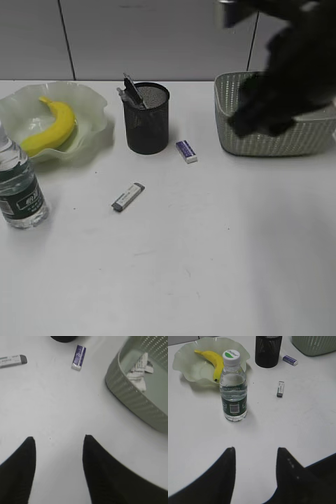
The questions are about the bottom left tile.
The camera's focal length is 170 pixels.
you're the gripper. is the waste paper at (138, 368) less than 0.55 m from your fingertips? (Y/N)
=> Y.
